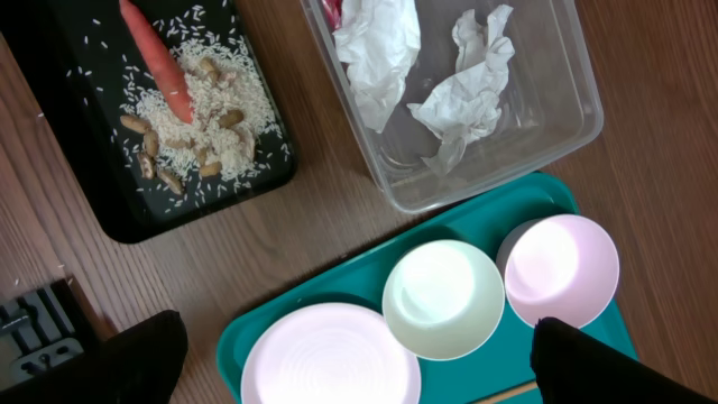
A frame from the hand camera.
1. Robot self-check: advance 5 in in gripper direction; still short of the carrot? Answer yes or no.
Yes.
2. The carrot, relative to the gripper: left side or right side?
left
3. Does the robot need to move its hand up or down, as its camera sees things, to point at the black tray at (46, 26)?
up
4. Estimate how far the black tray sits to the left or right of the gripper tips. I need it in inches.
left 11
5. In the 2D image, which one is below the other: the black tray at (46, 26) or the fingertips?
The fingertips.
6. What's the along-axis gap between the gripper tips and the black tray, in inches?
12
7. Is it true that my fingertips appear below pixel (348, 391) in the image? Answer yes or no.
No.
